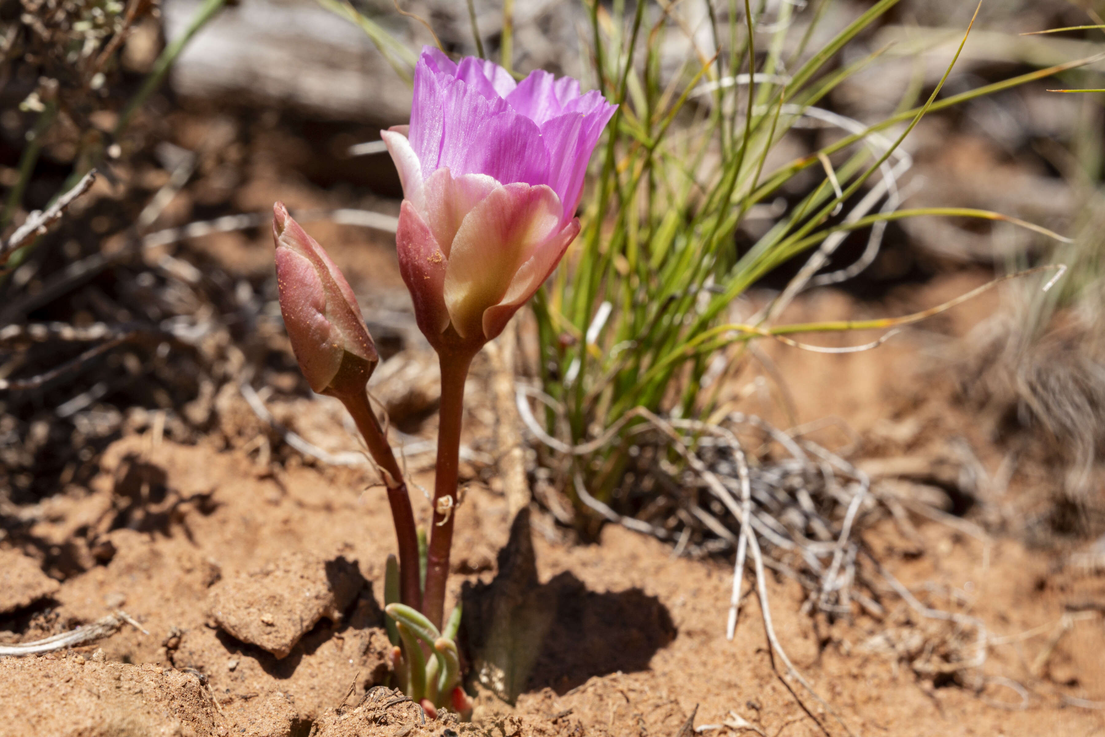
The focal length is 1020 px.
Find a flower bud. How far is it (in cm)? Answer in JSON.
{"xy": [319, 313], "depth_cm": 9.6}
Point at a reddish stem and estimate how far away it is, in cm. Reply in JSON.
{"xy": [444, 480], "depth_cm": 10.7}
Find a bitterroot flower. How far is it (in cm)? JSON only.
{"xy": [487, 190], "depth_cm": 9.2}
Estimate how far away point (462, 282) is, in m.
0.094
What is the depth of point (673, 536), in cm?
14.5
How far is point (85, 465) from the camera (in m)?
0.143
